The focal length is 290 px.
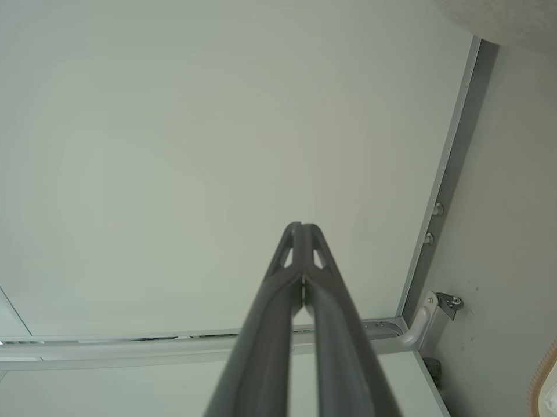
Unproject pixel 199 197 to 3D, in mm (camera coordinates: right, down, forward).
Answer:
(-186, -26, 684)

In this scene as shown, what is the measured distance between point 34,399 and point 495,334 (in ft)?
3.640

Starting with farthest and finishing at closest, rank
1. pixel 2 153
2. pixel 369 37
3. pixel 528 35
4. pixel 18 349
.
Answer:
1. pixel 18 349
2. pixel 2 153
3. pixel 369 37
4. pixel 528 35

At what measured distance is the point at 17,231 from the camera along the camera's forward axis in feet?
2.281

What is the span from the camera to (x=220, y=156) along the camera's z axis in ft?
2.105

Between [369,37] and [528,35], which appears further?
[369,37]

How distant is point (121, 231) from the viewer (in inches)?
28.07

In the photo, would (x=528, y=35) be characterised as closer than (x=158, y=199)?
Yes

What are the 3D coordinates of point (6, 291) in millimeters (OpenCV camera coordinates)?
(-746, 226, 781)

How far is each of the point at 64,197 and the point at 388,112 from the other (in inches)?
29.68

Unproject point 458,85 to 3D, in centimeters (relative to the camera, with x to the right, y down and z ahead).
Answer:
(38.4, -26.4, 58.2)

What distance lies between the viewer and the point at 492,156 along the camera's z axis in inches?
23.36

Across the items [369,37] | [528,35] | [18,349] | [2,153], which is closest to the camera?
[528,35]

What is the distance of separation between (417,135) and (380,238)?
0.288 m

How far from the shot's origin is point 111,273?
77.3 cm

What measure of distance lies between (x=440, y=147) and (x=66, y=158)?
2.748 ft

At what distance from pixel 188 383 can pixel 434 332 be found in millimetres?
706

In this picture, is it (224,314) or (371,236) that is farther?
(224,314)

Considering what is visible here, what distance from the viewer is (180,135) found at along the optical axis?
614 mm

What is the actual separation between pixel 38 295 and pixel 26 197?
12.27 inches

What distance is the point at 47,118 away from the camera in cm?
58.3

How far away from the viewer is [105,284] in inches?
31.18

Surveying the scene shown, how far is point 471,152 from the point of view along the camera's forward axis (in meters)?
0.659
